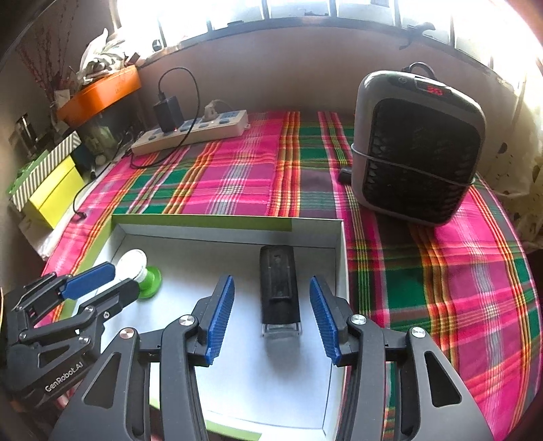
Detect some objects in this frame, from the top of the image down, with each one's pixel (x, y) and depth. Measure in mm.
white plug: [210, 113]; 342 mm
black plastic device: [168, 114]; 322 mm
black power adapter: [169, 115]; 323 mm
white power strip: [231, 124]; 316 mm
gray portable heater: [418, 140]; 113 mm
black plastic device: [344, 176]; 219 mm
black plastic device: [280, 312]; 119 mm
white cardboard box: [257, 387]; 106 mm

